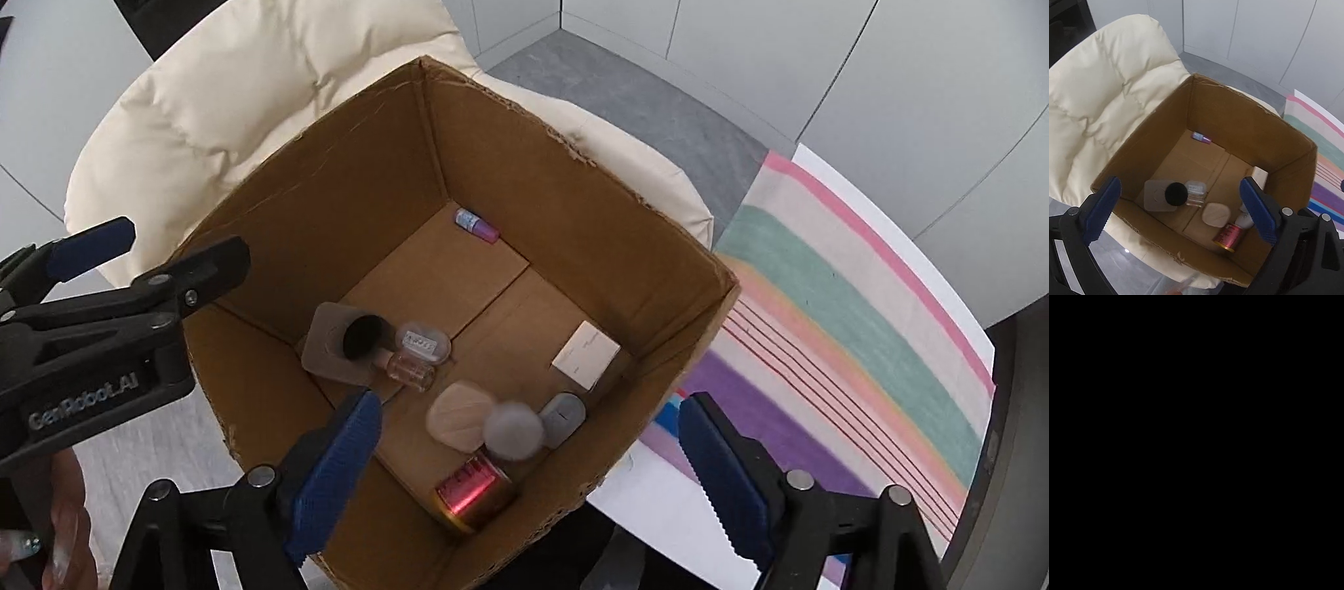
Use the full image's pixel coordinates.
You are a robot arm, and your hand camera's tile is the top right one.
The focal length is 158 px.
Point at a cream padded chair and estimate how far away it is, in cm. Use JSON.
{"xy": [1083, 105], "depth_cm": 29.6}
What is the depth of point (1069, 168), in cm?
26.5
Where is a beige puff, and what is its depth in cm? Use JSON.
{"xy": [1217, 214], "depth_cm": 34.4}
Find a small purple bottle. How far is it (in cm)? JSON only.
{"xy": [1201, 138], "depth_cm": 43.9}
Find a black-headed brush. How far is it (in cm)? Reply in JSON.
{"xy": [1177, 194], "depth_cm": 34.7}
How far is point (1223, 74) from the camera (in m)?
1.180
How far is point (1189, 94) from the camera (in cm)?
33.2
